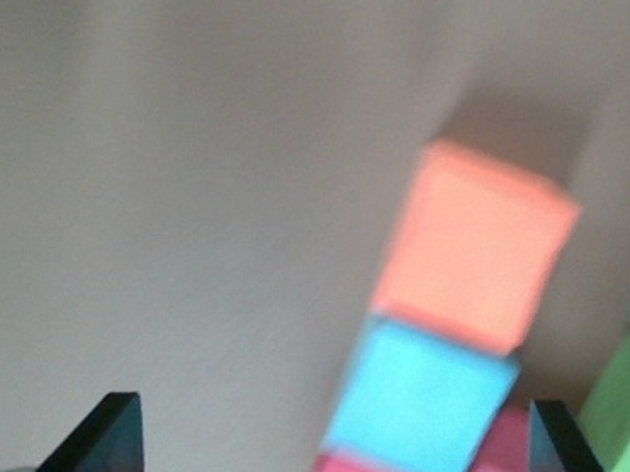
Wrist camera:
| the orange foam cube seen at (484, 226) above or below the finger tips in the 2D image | above |
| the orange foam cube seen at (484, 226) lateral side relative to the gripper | right |
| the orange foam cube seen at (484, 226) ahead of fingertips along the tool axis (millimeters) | 93 |
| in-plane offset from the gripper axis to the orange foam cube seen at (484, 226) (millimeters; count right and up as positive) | [51, 38] |
